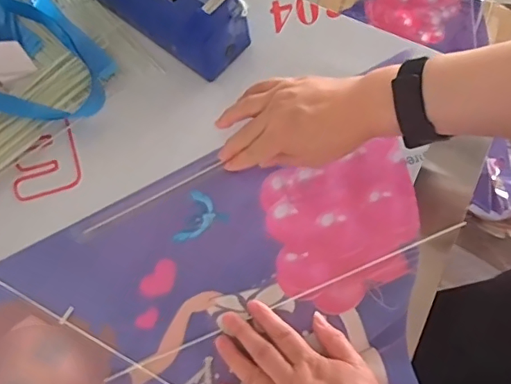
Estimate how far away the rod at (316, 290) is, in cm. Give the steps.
Endpoints: (116, 378), (466, 223)
Real size ≈ 35.4 cm
Size in the image = √((466 - 116)² + (378 - 223)²) = 383 px
Focal length ≈ 520 px
Distance = focal length · real size / size in the image = 520 · 35.4 / 383 = 48.1 cm
